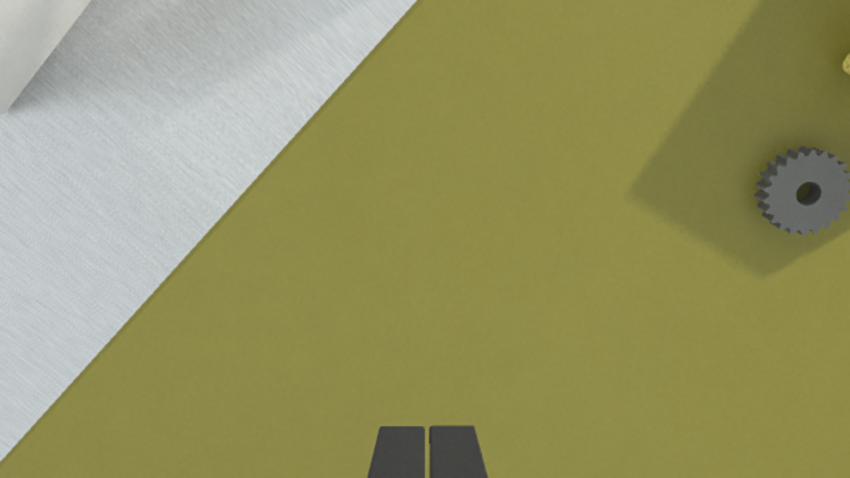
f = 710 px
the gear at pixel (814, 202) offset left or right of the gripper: 14.7 cm right
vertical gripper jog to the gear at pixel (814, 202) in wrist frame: 1.8 cm up
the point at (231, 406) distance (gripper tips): 19.6 cm
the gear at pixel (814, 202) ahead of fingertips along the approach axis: 14.0 cm
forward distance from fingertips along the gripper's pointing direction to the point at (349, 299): 15.6 cm
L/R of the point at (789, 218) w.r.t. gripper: right
